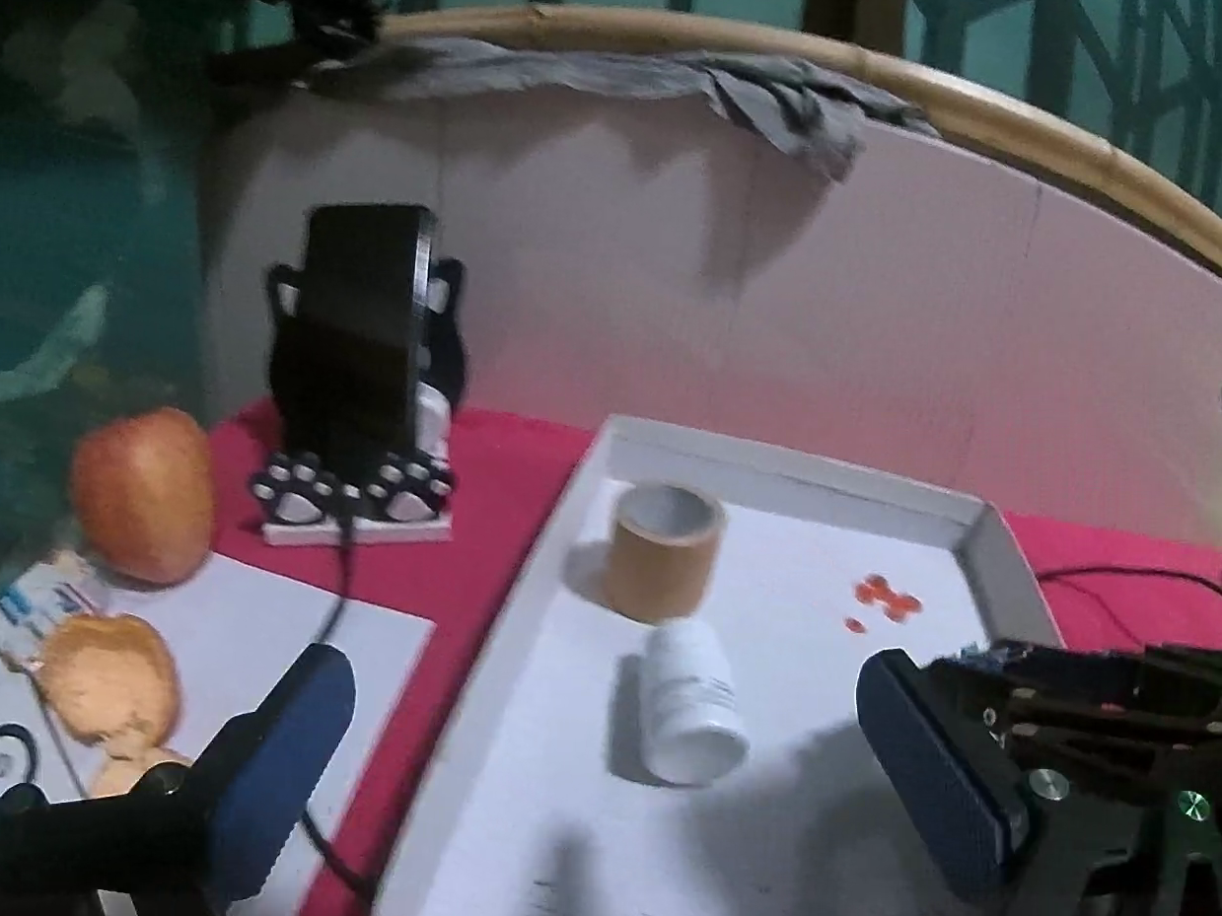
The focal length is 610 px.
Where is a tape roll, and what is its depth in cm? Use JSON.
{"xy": [659, 535], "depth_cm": 25.5}
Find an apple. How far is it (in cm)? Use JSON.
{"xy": [144, 505], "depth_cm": 21.7}
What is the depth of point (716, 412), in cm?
41.1
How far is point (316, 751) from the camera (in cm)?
9.1
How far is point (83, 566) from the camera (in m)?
0.212
